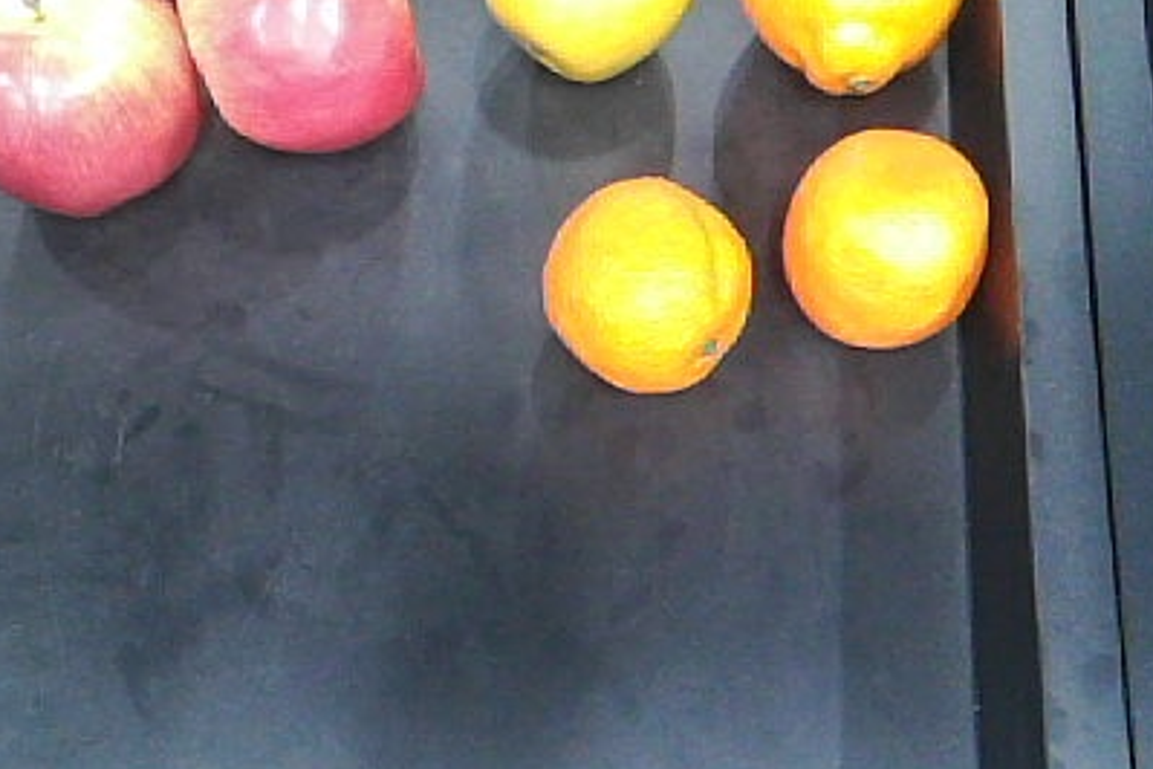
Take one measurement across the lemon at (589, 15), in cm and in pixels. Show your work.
Actual size ~ 7.4 cm
Endpoints: (492, 15), (683, 15)
Size in pixels = 683 - 492 = 191 px
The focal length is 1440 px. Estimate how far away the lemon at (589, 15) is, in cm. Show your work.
Depth = focal length * actual size / size in pixels = 1440 * 7.4 / 191 = 55.8 cm
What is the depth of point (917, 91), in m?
0.597
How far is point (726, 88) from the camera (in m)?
0.602
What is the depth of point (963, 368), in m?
0.542
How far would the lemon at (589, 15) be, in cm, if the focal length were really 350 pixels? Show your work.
Depth = focal length * actual size / size in pixels = 350 * 7.4 / 191 = 13.6 cm
